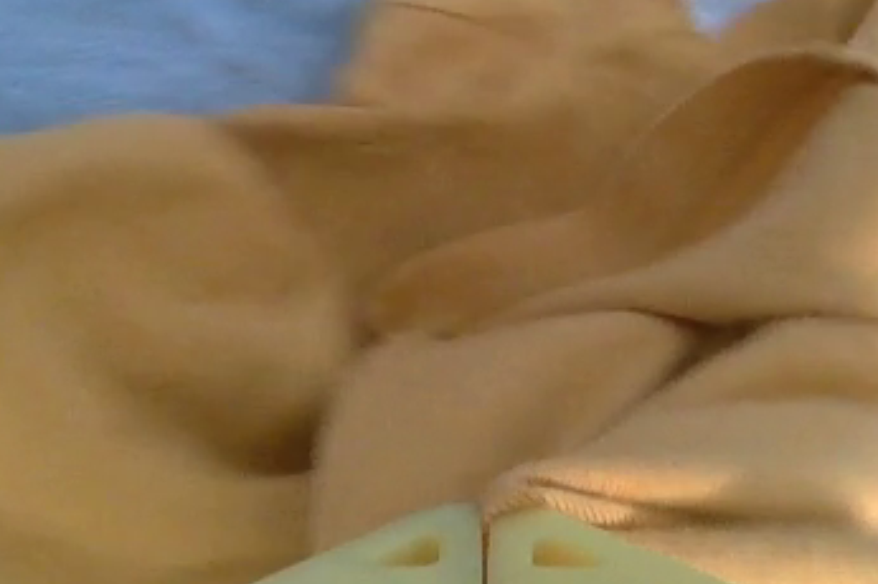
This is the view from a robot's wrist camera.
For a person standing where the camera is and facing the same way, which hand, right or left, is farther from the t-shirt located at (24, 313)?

right

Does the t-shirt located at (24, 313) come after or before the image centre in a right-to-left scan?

after

